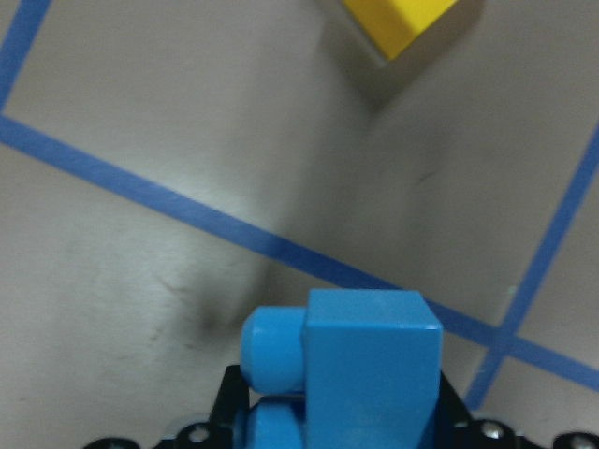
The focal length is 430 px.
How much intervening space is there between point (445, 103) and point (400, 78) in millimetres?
22

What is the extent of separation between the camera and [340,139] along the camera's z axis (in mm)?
177

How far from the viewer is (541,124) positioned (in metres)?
0.19

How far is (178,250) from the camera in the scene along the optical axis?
174 mm

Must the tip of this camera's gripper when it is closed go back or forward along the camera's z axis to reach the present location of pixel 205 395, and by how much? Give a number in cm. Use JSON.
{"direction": "forward", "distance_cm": 2.0}

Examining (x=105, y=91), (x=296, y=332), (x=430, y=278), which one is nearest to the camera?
(x=296, y=332)

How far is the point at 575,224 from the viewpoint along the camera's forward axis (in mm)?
194

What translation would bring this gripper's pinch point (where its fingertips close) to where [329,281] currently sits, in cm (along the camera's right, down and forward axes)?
(-0.1, -3.4, 2.3)

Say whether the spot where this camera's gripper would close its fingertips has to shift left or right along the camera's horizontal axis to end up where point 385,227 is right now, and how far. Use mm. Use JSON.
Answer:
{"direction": "right", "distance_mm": 23}

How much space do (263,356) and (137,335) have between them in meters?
0.07

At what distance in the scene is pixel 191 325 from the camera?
0.581ft

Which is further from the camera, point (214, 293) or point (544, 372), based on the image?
point (544, 372)

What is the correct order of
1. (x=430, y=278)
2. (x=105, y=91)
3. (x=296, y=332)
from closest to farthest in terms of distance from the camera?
(x=296, y=332), (x=105, y=91), (x=430, y=278)

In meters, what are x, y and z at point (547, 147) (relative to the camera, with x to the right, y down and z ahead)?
(0.107, -0.034, 0.188)

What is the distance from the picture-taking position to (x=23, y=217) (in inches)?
6.51

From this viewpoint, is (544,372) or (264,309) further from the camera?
(544,372)

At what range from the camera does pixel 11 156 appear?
163mm

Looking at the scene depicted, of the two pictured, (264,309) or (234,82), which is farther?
(234,82)

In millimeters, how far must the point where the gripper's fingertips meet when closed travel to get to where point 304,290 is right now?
39

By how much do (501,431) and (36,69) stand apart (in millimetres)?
192

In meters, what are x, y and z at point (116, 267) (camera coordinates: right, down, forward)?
(-0.073, 0.017, 0.172)

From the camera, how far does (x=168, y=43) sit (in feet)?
0.54

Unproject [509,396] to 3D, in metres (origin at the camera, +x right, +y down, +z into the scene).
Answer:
(0.095, 0.078, 0.198)

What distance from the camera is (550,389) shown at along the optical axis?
0.657 feet

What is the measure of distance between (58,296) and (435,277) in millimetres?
154

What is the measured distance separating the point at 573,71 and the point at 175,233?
0.596 ft

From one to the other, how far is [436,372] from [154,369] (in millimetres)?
114
